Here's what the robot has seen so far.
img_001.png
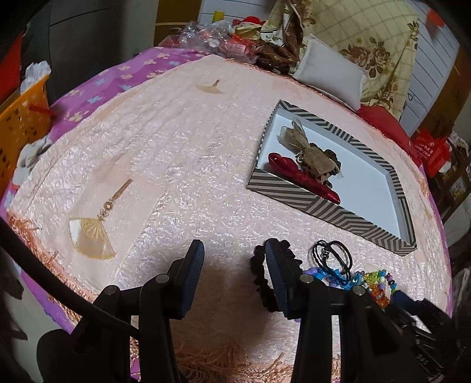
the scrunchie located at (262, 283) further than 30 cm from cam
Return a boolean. False
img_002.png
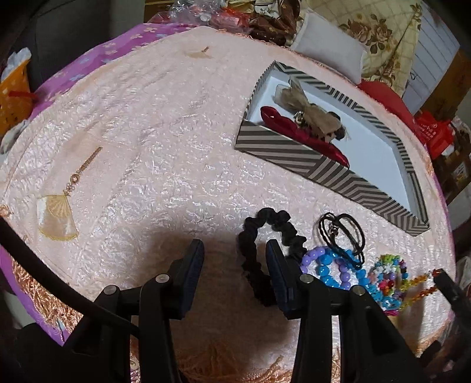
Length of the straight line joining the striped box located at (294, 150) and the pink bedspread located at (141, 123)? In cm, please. 16.1 cm
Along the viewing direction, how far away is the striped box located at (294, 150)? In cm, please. 15.2 cm
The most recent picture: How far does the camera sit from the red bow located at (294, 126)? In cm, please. 17.9 cm
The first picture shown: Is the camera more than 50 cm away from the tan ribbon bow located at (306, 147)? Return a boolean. False
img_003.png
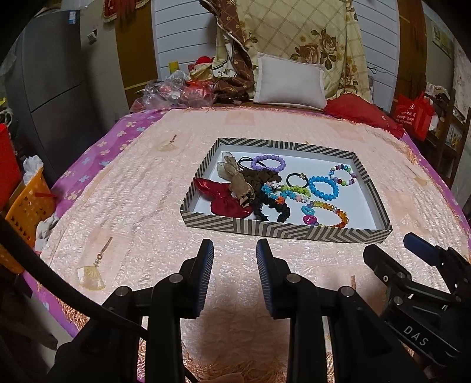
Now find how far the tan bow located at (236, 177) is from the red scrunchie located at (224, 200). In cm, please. 5.0 cm
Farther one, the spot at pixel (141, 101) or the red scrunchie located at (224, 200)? The spot at pixel (141, 101)
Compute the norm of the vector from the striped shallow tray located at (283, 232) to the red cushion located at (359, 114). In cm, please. 74.0 cm
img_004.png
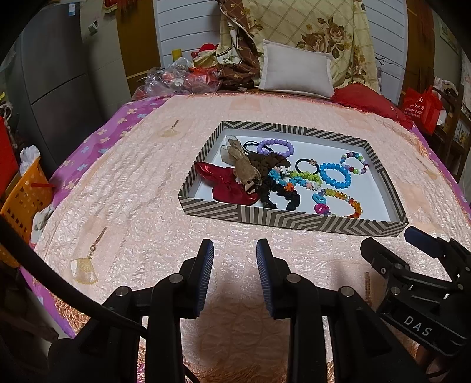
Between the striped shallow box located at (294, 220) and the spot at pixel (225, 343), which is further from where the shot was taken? The striped shallow box located at (294, 220)
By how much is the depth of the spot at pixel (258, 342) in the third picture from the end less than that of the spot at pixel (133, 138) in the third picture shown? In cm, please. 44.0 cm
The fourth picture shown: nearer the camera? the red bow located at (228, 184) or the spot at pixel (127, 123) The red bow located at (228, 184)
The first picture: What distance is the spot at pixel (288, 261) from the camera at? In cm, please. 9.5 cm
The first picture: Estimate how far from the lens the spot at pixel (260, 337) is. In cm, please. 12.8 cm
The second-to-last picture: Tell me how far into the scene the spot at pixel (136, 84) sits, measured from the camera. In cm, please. 103.3 cm
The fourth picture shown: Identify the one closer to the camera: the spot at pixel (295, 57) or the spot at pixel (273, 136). The spot at pixel (273, 136)
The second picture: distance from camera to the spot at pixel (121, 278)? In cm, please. 10.0 cm
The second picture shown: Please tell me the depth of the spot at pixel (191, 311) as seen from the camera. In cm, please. 10.2 cm
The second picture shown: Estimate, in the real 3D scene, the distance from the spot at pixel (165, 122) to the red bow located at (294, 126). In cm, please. 14.0 cm
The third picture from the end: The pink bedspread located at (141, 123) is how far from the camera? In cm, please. 16.8 cm
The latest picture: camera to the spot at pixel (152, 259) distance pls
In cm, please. 20.2 cm
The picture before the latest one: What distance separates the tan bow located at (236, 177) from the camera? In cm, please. 29.6 cm
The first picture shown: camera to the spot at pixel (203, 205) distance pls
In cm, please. 19.4 cm
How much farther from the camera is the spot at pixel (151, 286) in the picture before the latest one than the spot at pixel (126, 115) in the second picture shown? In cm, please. 3.1 cm
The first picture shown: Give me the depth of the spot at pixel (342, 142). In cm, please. 33.7 cm
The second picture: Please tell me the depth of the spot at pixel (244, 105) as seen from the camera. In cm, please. 21.7 cm
